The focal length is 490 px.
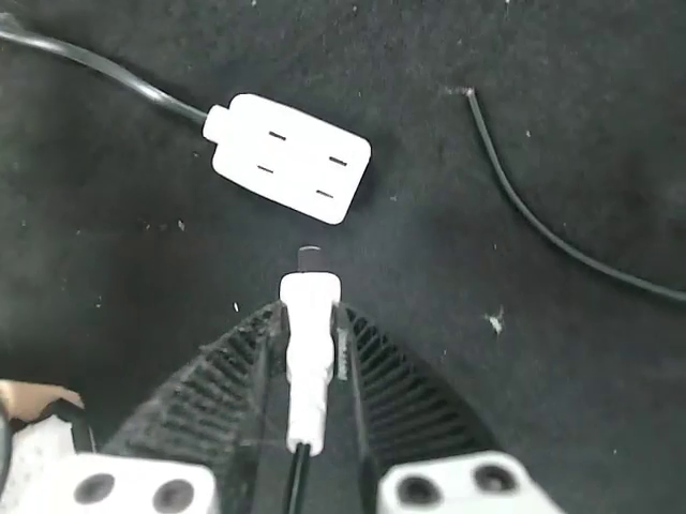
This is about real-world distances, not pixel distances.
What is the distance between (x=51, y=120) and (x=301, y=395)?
138mm

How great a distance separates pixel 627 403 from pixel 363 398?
16.1 cm

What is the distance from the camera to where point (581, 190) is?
0.575ft

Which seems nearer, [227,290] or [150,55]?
[150,55]

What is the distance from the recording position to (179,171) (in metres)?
0.18

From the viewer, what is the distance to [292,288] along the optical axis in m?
0.13

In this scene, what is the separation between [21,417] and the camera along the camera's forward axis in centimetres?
19.4

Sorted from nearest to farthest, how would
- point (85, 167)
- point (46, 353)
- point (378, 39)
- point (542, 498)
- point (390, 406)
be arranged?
point (542, 498) < point (390, 406) < point (378, 39) < point (85, 167) < point (46, 353)

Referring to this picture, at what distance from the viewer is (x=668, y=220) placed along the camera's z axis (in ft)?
0.58

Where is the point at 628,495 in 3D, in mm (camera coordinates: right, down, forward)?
(132, 112, 220)

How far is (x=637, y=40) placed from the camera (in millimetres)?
158

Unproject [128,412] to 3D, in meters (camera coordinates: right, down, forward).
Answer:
(-0.094, 0.074, 0.221)

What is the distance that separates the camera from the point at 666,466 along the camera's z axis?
0.701 feet

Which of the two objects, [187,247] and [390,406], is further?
[187,247]

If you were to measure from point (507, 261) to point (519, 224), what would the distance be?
1.5 cm

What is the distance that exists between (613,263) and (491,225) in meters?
0.05

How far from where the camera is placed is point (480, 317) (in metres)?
0.19

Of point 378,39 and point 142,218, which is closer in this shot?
point 378,39

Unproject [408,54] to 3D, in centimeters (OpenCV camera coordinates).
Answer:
(2.4, -6.5, 16.3)

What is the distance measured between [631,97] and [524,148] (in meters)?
0.04

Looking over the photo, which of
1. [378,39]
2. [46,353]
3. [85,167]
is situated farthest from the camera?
[46,353]

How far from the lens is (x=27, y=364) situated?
21.5 centimetres

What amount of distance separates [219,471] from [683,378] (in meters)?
0.20
